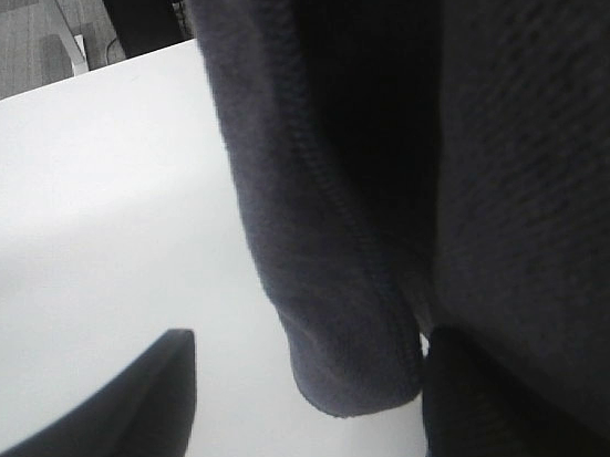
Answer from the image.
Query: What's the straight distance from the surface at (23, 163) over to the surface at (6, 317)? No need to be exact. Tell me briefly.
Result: 6 inches
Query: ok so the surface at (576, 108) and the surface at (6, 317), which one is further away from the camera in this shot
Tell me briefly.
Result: The surface at (6, 317), I'd say.
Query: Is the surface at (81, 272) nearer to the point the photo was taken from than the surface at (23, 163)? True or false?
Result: True
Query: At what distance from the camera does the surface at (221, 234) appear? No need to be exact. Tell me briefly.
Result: Somewhere near 15 inches.
